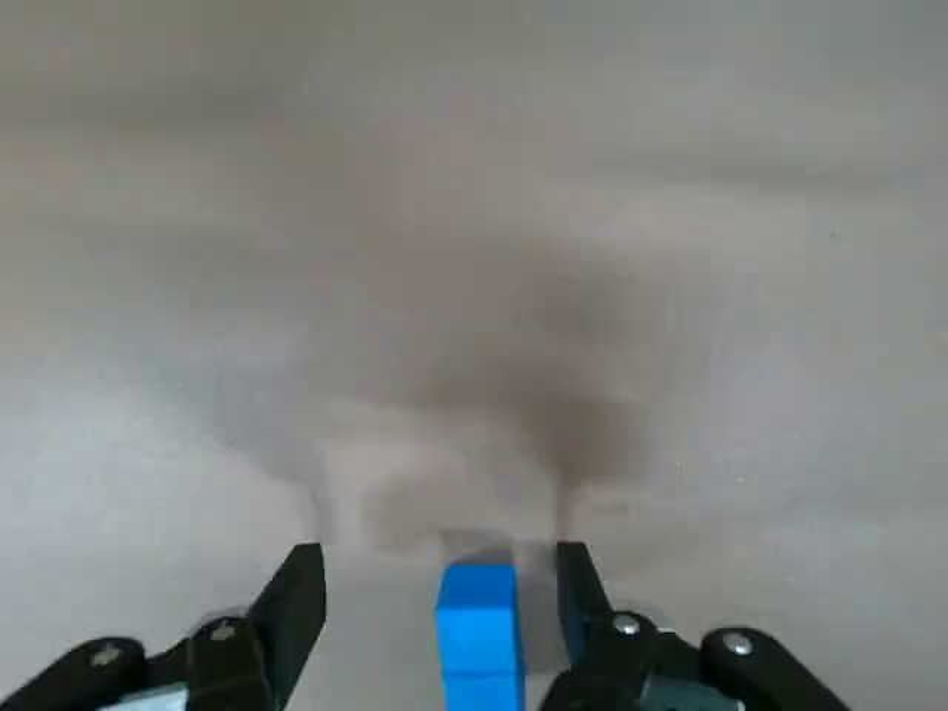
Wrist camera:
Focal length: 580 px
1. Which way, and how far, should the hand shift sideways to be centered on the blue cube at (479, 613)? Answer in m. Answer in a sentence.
Laterally, the blue cube at (479, 613) lies away from the gripper tips by 0.009m to the right.
